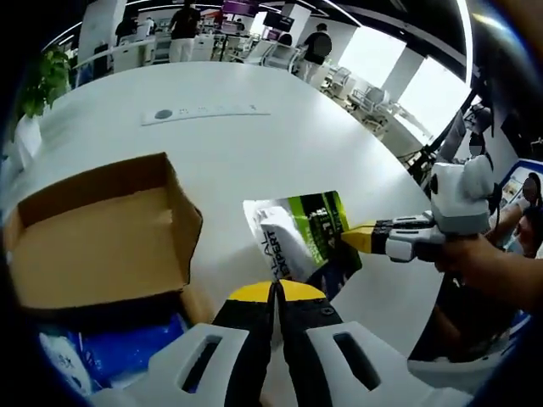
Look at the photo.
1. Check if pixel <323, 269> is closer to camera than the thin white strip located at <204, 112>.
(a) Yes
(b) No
(a) Yes
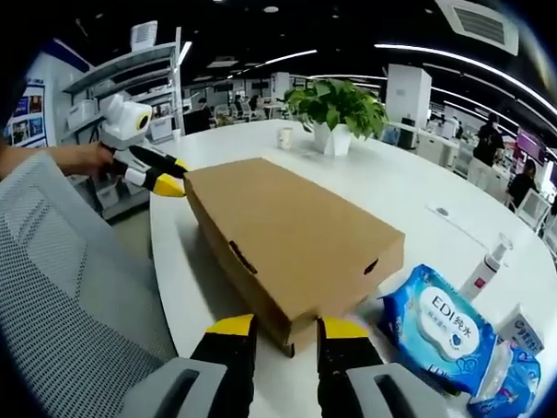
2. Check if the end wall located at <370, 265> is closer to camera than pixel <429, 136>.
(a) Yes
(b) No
(a) Yes
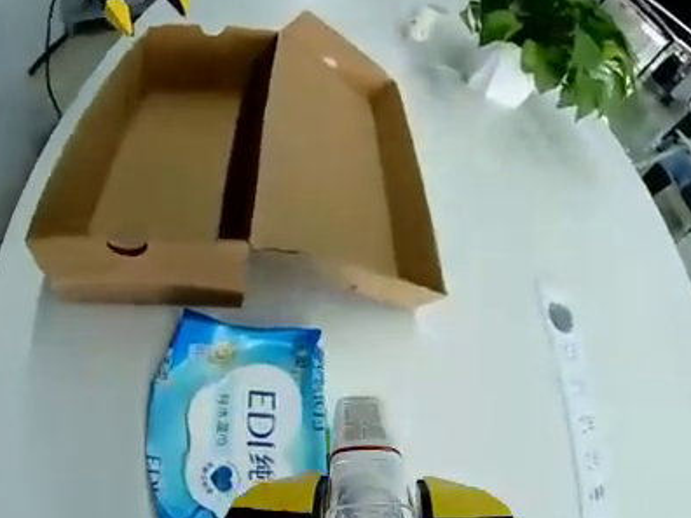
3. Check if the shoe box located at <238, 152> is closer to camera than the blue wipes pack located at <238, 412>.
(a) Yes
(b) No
(b) No
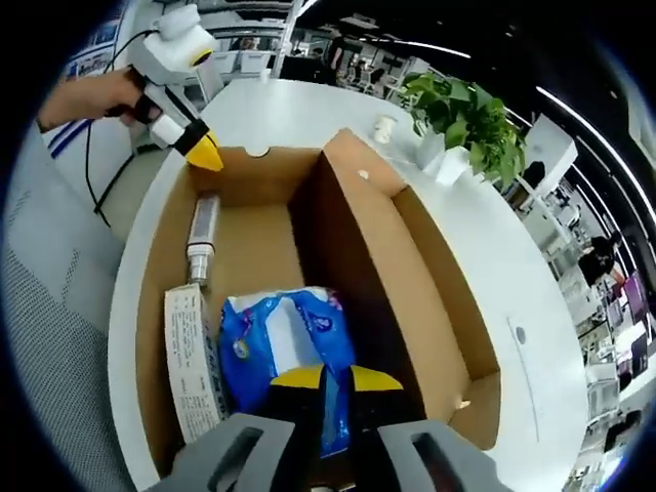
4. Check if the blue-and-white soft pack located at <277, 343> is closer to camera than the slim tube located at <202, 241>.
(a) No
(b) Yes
(b) Yes
